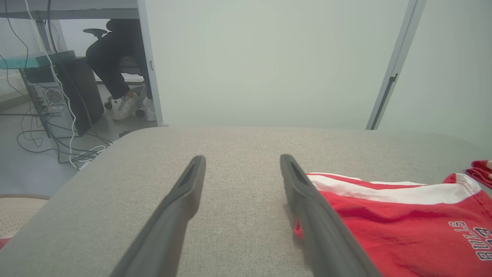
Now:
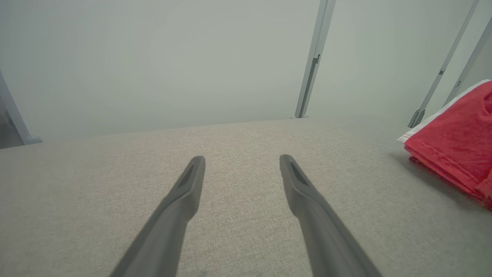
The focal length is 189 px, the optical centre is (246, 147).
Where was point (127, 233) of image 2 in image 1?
[254, 172]
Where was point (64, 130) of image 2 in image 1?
[185, 122]
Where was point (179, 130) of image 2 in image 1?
[271, 127]
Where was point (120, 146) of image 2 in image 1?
[237, 132]
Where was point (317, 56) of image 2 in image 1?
[395, 75]
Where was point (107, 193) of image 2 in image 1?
[239, 154]
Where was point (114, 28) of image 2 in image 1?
[230, 54]
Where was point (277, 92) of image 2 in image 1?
[350, 107]
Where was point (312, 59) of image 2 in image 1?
[389, 78]
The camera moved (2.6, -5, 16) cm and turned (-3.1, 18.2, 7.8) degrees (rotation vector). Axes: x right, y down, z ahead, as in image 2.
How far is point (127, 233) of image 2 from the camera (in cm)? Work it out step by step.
Match in image 1: (254, 172)
Lens distortion: small
Corrected for the turn = (254, 172) rotated by (3.1, -18.2, -7.8) degrees = (196, 165)
Shift in x = 196 − 127 = 69 px
Pixels from centre = 196 − 246 = -50 px
Depth = (focal length × move right − pixels from centre × move ahead) ÷ shift = (189 × 2.6 − (-50) × 16) ÷ 69 = (491.4 − (-800)) ÷ 69 = 1291.4 ÷ 69 = 18.7 cm
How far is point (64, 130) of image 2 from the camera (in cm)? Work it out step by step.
Match in image 1: (185, 122)
Lens distortion: too large to triangulate
Depth ≈ 58.5 cm
